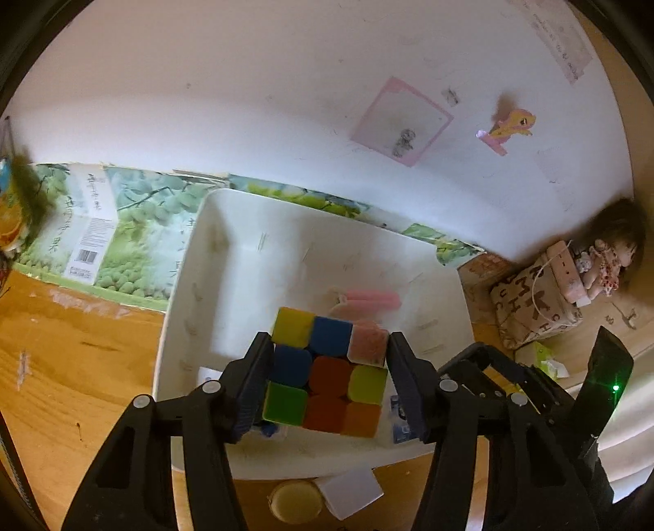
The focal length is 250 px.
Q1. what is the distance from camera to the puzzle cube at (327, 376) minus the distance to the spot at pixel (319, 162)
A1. -11.3cm.

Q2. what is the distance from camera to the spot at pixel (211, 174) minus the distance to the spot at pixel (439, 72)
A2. 7.6cm.

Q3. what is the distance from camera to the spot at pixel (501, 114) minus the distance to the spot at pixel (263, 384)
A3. 6.5cm.

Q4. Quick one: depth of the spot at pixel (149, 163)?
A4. 18.3cm.

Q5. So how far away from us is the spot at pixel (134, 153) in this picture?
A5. 16.9cm.

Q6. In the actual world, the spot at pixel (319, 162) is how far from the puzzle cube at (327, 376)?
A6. 18.5cm.

